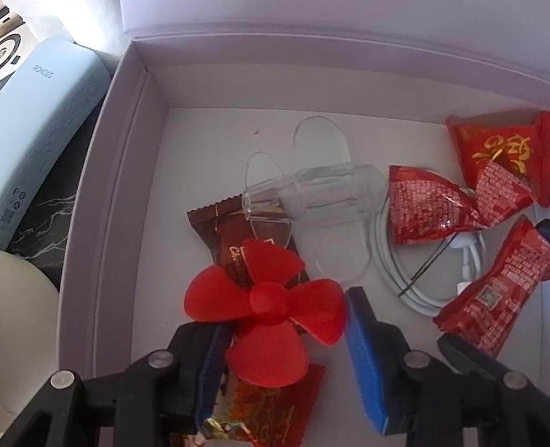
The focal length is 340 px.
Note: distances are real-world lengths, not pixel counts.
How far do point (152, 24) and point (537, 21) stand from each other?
0.540 feet

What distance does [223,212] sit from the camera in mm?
144

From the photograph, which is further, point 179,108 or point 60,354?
point 179,108

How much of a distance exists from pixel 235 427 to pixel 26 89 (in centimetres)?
20.4

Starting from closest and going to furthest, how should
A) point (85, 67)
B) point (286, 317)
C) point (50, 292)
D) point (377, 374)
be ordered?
point (377, 374) < point (286, 317) < point (50, 292) < point (85, 67)

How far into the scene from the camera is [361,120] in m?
0.16

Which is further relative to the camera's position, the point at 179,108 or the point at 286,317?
the point at 179,108

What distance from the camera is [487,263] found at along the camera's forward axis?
5.63 inches

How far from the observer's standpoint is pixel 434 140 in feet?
0.53

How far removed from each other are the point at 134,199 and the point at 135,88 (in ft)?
0.16

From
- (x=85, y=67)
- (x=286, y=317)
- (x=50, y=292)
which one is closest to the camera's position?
(x=286, y=317)

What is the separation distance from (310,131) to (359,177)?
0.03 m

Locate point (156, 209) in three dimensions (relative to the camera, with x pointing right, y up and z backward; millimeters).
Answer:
(-56, 6, -153)

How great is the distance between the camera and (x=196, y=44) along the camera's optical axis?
12.2cm

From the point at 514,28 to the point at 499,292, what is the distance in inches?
4.34

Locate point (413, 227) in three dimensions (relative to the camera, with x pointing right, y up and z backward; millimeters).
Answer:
(59, -2, -136)

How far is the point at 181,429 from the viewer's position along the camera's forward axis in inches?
2.56

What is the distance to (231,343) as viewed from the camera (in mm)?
95

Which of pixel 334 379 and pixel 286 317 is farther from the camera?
pixel 334 379

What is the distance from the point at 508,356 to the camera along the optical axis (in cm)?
13.1

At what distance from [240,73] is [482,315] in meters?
0.14

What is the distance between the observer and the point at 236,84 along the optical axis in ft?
0.49

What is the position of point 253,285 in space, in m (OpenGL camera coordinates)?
(-0.007, -0.019, -0.104)
